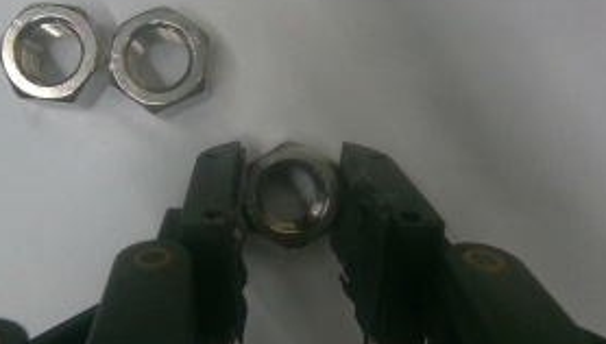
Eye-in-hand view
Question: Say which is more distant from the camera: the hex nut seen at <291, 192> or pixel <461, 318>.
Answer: hex nut seen at <291, 192>

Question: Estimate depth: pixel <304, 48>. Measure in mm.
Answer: 114

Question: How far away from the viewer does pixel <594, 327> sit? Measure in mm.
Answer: 125

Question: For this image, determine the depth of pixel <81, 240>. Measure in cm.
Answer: 10.7

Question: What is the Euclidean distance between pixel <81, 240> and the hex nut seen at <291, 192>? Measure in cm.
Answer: 5.2

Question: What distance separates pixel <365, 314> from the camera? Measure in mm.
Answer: 83

